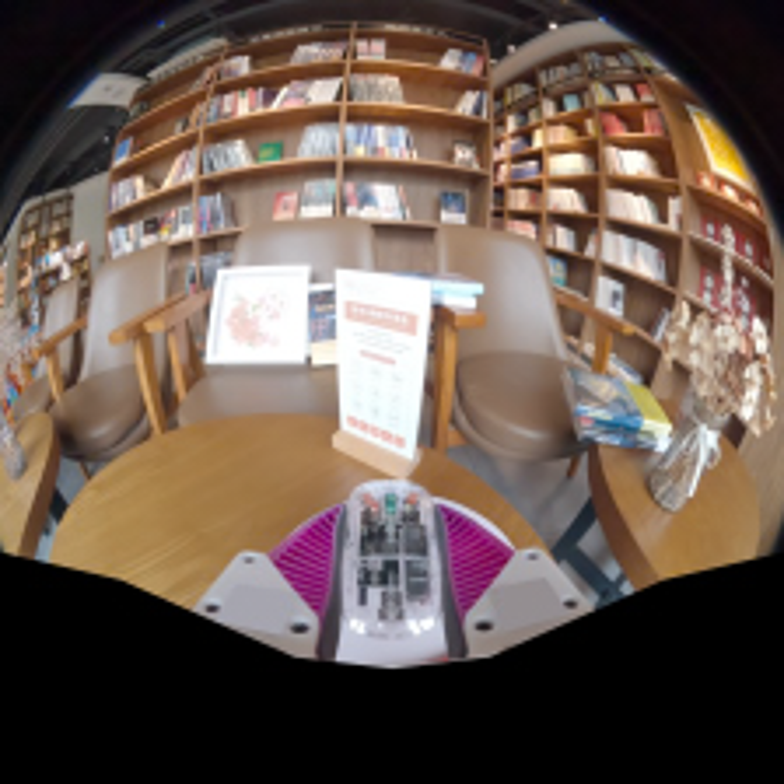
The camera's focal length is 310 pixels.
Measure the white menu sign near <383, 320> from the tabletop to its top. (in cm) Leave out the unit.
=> 21.3
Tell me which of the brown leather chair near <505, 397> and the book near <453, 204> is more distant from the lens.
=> book
